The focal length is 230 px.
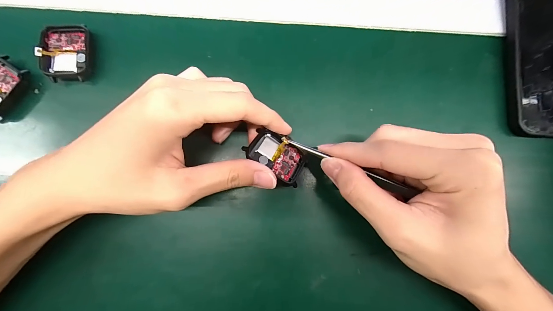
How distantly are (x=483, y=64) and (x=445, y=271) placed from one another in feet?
0.65

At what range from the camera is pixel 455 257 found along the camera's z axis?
0.444 ft

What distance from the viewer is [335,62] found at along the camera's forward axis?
0.709 feet

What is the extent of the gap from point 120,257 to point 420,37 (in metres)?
0.32

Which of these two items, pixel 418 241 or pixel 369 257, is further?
pixel 369 257

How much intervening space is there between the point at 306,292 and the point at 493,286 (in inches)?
4.82

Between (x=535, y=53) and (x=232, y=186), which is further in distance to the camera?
(x=535, y=53)

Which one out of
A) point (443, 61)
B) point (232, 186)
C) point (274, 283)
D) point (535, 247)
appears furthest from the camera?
point (535, 247)

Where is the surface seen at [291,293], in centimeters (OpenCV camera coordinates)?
(1.3, 11.4, 19.2)

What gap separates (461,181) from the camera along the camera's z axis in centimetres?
12.5

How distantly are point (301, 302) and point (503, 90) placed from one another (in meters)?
0.27

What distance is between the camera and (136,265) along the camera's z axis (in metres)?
0.18

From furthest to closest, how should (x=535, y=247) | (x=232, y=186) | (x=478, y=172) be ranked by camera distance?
1. (x=535, y=247)
2. (x=232, y=186)
3. (x=478, y=172)

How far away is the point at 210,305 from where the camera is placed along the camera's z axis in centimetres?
18.7

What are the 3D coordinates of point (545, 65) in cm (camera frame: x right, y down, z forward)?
(32.1, -10.7, 27.7)

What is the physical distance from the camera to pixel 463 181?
0.12 metres

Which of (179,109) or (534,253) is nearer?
(179,109)

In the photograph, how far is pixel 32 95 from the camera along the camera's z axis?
0.20 meters

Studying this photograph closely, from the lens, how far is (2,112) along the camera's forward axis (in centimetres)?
18.8

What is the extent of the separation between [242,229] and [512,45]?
0.968ft

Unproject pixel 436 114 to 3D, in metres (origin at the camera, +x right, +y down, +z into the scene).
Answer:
(0.146, -0.038, 0.212)

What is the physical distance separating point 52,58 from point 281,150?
8.06 inches

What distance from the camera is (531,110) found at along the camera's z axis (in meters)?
0.29
